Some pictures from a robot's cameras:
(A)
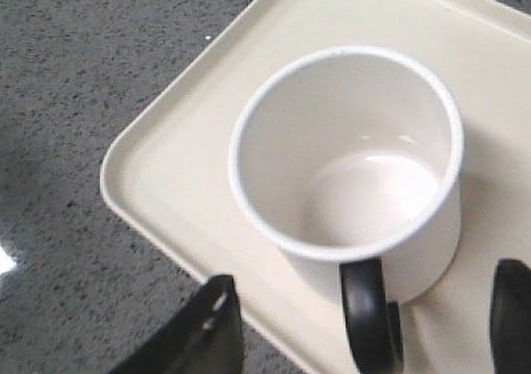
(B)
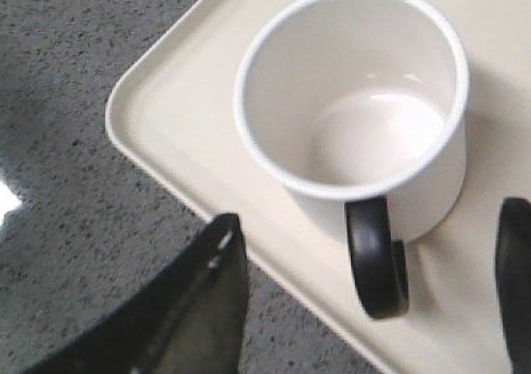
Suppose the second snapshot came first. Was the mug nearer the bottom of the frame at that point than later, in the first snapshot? no
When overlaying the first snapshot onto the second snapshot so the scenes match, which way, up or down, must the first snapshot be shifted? up
